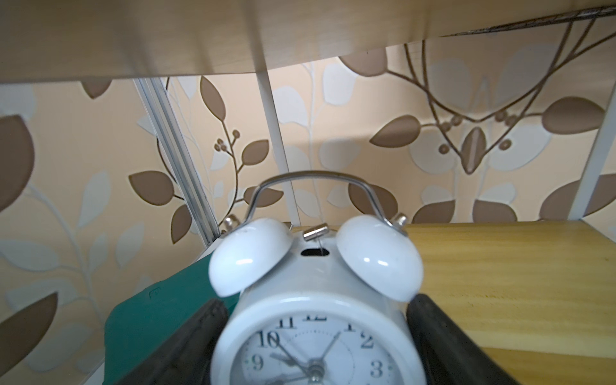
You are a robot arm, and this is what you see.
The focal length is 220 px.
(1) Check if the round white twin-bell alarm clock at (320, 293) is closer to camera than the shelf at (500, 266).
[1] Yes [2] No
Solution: [1]
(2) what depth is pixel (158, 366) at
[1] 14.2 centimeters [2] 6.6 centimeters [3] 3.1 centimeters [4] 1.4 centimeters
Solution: [2]
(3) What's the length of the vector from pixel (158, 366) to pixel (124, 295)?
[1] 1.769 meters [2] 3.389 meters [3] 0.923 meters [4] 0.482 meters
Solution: [4]
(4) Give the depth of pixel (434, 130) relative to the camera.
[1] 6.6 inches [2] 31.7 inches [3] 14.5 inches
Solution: [3]
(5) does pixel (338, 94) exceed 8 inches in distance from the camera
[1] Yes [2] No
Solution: [1]
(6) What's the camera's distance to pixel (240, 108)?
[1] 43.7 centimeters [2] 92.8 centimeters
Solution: [1]
